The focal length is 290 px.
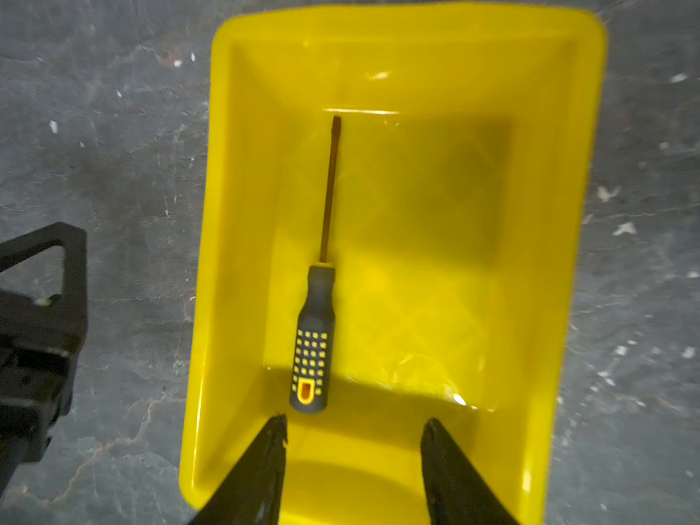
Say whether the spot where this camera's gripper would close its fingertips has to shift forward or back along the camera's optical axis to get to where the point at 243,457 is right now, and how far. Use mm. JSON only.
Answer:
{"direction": "back", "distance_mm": 20}

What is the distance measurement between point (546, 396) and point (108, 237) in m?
0.320

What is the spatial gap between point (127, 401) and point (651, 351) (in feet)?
1.282

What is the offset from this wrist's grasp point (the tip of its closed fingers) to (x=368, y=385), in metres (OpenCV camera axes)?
(0.012, 0.034, 0.119)

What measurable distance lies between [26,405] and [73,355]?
0.023 m

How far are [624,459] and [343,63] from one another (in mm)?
284

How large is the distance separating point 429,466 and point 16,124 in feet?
1.295

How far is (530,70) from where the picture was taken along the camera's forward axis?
0.458ft

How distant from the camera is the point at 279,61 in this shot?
15.4cm

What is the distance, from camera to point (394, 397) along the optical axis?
0.210 meters

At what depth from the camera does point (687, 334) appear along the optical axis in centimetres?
17.7

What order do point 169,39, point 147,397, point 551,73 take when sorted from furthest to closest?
1. point 147,397
2. point 169,39
3. point 551,73

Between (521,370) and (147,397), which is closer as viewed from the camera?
(521,370)

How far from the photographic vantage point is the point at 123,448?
0.259 meters

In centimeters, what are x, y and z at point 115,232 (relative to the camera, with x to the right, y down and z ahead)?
(-19.3, -2.4, 24.9)

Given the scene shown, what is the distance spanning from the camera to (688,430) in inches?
7.06

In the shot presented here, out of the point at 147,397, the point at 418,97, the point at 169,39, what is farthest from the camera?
the point at 147,397

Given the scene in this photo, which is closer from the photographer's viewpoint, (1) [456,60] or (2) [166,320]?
(1) [456,60]

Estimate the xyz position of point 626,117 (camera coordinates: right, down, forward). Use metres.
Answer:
(0.174, -0.085, 0.178)

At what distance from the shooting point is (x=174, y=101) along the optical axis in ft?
0.764

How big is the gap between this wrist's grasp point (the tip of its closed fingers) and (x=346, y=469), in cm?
11.7

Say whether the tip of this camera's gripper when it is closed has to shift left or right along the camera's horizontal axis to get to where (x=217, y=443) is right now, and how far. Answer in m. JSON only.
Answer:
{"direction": "left", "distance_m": 0.082}

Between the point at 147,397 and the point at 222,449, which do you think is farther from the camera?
the point at 147,397

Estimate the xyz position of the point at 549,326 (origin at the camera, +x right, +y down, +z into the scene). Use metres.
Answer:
(0.084, 0.025, 0.121)

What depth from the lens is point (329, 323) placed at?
7.85 inches

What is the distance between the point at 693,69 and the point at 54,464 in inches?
22.03

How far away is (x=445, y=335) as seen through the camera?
20.2cm
